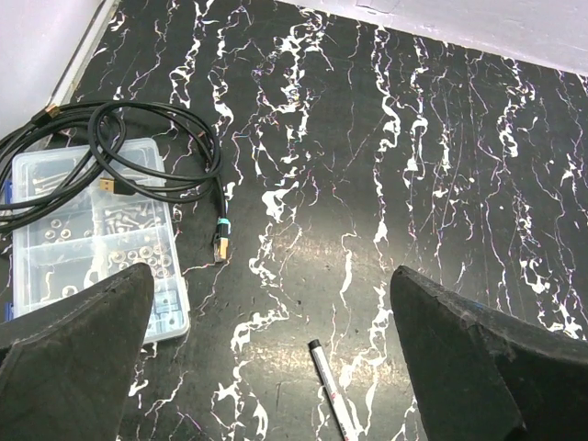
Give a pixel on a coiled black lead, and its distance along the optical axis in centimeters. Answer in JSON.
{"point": [221, 237], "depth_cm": 39.8}
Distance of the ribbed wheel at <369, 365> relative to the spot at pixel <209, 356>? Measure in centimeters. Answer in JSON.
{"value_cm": null}
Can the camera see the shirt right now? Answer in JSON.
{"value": false}
